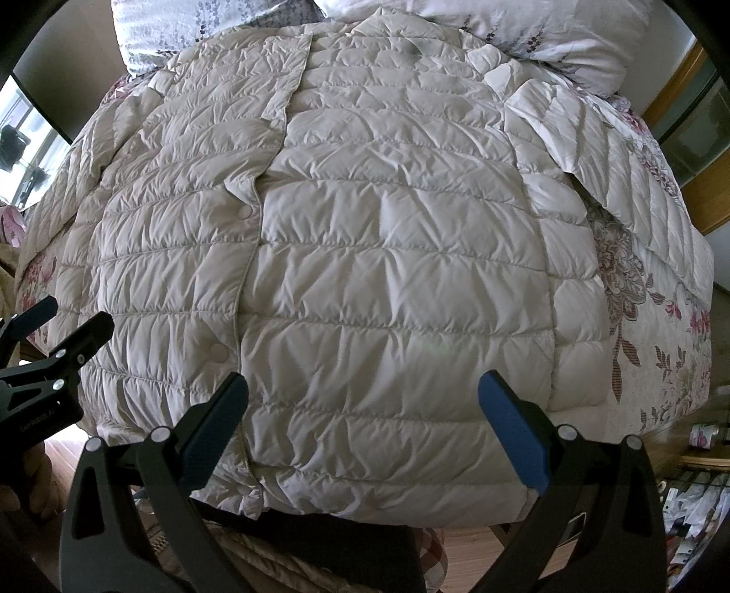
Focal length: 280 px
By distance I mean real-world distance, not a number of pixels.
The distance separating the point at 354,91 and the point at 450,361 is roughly 8.3 in.
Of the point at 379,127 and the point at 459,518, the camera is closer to the point at 459,518.
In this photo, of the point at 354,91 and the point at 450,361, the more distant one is the point at 354,91.
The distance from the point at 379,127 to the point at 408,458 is 8.1 in.
